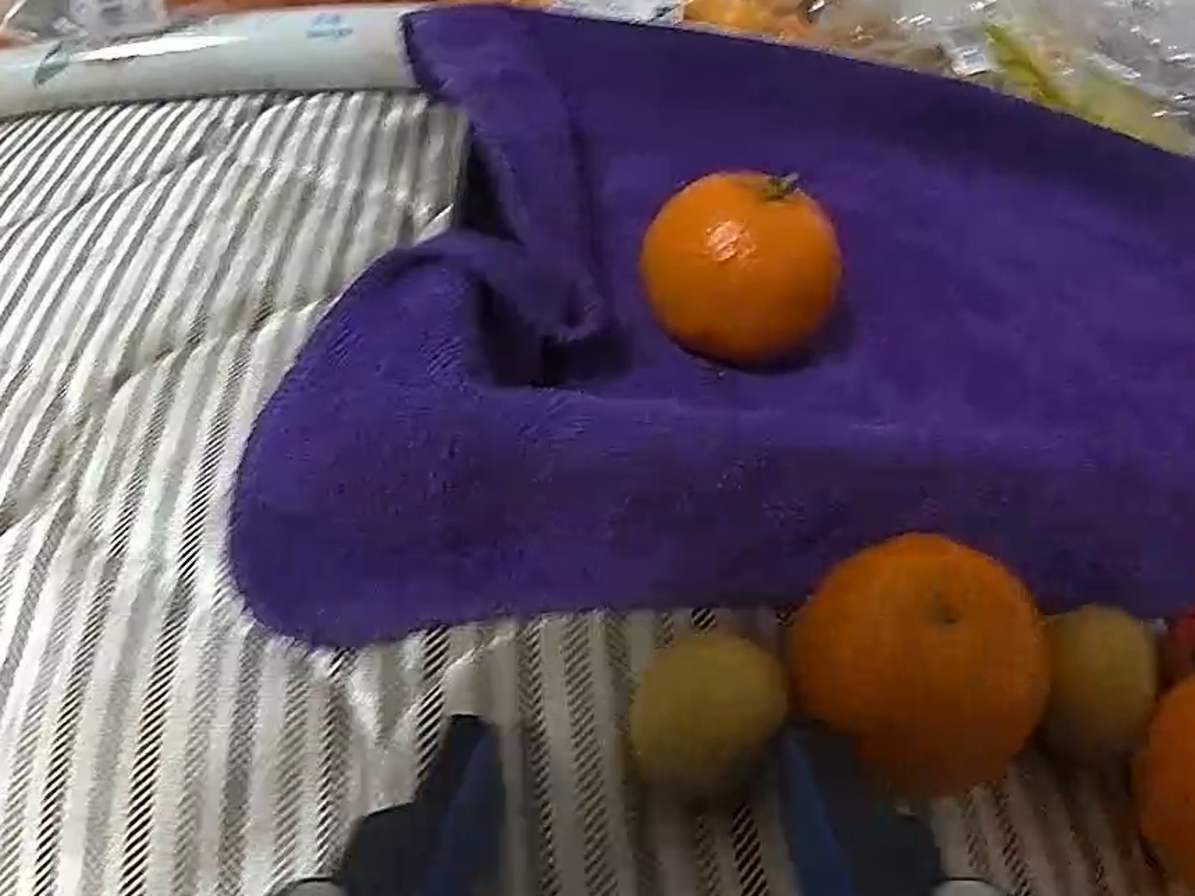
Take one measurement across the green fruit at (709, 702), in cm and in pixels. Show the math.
Real size: about 2.5 cm
Edges: (683, 790), (731, 630)
Size in the image = sqrt((731 - 683)^2 + (790 - 630)^2) = 167 px
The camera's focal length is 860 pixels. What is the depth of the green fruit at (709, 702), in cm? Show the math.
Distance = focal length * real size / size in the image = 860 * 2.5 / 167 = 12.9 cm
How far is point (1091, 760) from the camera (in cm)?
13.4
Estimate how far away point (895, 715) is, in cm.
11.6
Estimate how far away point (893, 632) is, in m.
0.119
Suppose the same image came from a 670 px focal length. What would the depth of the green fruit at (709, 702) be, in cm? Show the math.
Distance = focal length * real size / size in the image = 670 * 2.5 / 167 = 10.0 cm
